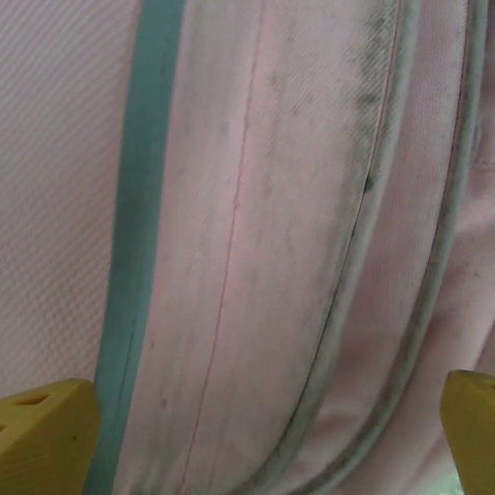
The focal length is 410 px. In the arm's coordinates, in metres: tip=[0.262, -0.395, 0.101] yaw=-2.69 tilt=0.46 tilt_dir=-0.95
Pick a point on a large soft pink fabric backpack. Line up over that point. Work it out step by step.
Large soft pink fabric backpack: at (350, 124)
Going straight down, the gripper lands at: (276, 371)
Gap right in the image: about 0.020 m
Gap up in the image: about 0.066 m
Image right, in the arm's axes = (cos(yaw), sin(yaw)) = (cos(-2.69), sin(-2.69)) = (-0.900, -0.436)
Image up, in the arm's axes = (-sin(yaw), cos(yaw)) = (0.436, -0.900)
Move = gap right * image right + gap up * image up = 0.020 * (-0.900, -0.436) + 0.066 * (0.436, -0.900) = (0.011, -0.068) m
Target = tip + move = (0.262, -0.395) + (0.011, -0.068) = (0.273, -0.463) m
Distance to move = sqrt(0.011^2 + (-0.068)^2) = 0.069 m
Lined up already (within 0.02 m)? 0.069 >= 0.02, so no
